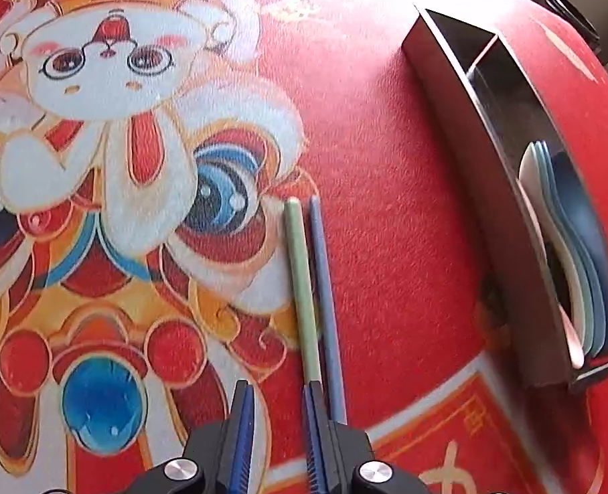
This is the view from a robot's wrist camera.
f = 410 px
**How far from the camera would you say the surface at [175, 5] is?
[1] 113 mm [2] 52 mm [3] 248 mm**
[3]

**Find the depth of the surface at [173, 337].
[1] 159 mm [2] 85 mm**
[1]

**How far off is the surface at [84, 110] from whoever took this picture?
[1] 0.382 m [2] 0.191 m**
[2]

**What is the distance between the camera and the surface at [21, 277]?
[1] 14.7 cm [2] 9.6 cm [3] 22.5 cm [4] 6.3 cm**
[1]

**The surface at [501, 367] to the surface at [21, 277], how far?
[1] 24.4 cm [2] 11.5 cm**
[1]

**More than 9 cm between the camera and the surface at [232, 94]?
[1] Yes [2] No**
[1]

